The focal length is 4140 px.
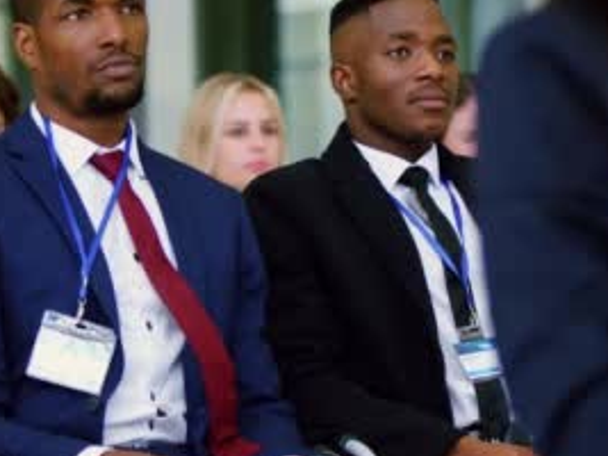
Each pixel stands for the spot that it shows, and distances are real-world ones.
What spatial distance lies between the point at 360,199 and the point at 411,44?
71 centimetres

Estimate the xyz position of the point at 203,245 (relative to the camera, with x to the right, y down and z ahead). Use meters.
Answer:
(-0.21, 0.04, 8.68)

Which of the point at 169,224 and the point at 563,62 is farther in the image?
the point at 169,224

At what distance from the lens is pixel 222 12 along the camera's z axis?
61.0 ft

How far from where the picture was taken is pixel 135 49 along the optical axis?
346 inches

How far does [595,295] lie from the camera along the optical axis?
399cm

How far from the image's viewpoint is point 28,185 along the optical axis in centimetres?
838

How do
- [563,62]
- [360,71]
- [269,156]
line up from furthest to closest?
[269,156] > [360,71] > [563,62]

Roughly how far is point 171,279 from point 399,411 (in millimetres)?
665

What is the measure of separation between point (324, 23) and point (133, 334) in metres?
10.6

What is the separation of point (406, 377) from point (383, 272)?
10.1 inches

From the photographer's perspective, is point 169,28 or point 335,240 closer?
point 335,240

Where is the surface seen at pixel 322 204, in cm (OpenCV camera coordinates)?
(4, -5, 929)

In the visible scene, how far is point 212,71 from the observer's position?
18.4 meters

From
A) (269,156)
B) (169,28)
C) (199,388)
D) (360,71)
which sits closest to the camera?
(199,388)

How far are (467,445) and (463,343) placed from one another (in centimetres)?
45

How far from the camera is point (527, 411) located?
13.6 ft

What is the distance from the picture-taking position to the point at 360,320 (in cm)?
904

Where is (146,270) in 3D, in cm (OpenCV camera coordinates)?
(-32, 9, 840)

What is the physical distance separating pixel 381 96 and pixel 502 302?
5668mm

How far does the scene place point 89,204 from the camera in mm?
8528

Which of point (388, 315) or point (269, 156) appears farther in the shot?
point (269, 156)

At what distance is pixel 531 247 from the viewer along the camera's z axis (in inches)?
159
